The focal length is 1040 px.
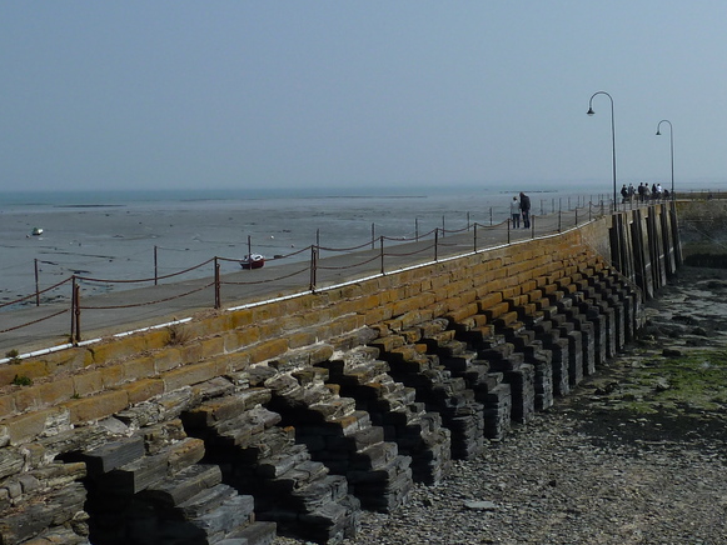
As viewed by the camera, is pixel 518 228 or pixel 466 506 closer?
pixel 466 506

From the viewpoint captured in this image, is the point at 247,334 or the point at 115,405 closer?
the point at 115,405

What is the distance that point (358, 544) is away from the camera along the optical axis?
39.7 feet

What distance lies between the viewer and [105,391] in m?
10.7

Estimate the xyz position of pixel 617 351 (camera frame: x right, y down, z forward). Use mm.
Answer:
(6947, 2180, 27880)

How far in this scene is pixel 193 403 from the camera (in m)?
11.8

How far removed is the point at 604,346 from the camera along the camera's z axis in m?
26.7

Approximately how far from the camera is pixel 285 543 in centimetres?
1171

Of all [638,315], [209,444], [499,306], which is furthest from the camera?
[638,315]

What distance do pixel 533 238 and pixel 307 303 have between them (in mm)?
15076

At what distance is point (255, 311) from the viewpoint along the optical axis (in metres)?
13.4

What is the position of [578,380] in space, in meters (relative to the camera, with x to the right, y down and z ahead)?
(4.96, 2.50, 23.60)

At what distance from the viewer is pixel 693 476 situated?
15521 mm

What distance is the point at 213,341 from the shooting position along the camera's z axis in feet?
40.9

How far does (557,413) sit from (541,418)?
63cm

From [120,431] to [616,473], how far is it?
8.29 m

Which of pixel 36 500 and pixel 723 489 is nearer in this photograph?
pixel 36 500

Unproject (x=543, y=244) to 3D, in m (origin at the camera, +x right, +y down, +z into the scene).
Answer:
(4.91, -0.76, 27.79)

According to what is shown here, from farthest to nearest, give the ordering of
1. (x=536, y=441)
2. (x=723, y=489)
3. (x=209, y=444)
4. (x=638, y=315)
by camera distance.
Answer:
1. (x=638, y=315)
2. (x=536, y=441)
3. (x=723, y=489)
4. (x=209, y=444)

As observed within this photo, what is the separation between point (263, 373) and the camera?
43.2 ft

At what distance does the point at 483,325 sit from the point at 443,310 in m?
1.98

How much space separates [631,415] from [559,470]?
460 cm

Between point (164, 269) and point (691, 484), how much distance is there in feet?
106
